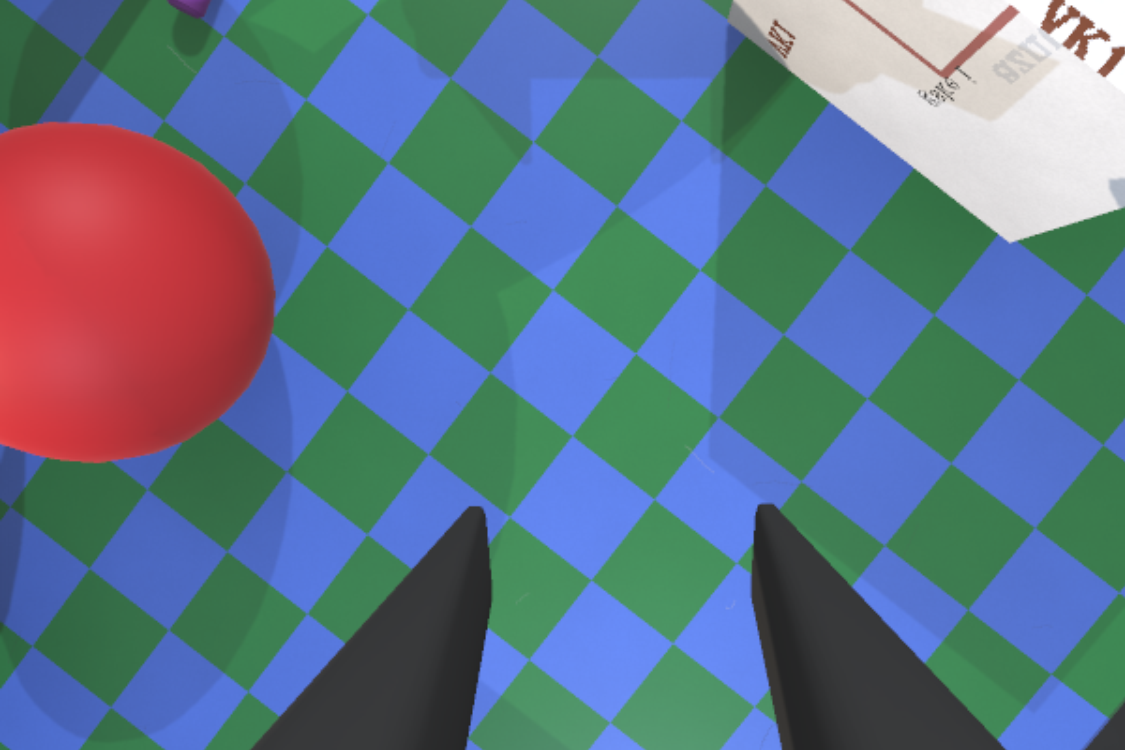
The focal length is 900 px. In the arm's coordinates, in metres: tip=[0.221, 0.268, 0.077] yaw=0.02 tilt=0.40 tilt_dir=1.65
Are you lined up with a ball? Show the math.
Ball: at (120, 293)
Where the gripper would land: (628, 470)
Gap right in the image ~ -0.085 m
Gap up in the image ~ 0.040 m
Image right, in the arm's axes = (cos(yaw), sin(yaw)) = (cos(0.02), sin(0.02)) = (1.000, 0.020)
Image up, in the arm's axes = (-sin(yaw), cos(yaw)) = (-0.020, 1.000)
Move = gap right * image right + gap up * image up = -0.085 * (1.000, 0.020) + 0.040 * (-0.020, 1.000) = (-0.086, 0.038) m
Goal = tip + move = (0.221, 0.268) + (-0.086, 0.038) = (0.135, 0.306) m
Length of the move = sqrt((-0.086)**2 + 0.038**2) = 0.094 m
Lined up (within 0.02 m)? 0.094 >= 0.02, so no
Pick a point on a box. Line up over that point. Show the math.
Box: at (998, 66)
Where the gripper would land: (628, 470)
Gap right in the image ~ 0.061 m
Gap up in the image ~ 0.073 m
Image right, in the arm's axes = (cos(yaw), sin(yaw)) = (cos(0.02), sin(0.02)) = (1.000, 0.020)
Image up, in the arm's axes = (-sin(yaw), cos(yaw)) = (-0.020, 1.000)
Move = gap right * image right + gap up * image up = 0.061 * (1.000, 0.020) + 0.073 * (-0.020, 1.000) = (0.060, 0.074) m
Goal = tip + move = (0.221, 0.268) + (0.060, 0.074) = (0.281, 0.342) m
Length of the move = sqrt(0.060**2 + 0.074**2) = 0.095 m
Already lined up (within 0.02 m)? 0.095 >= 0.02, so no
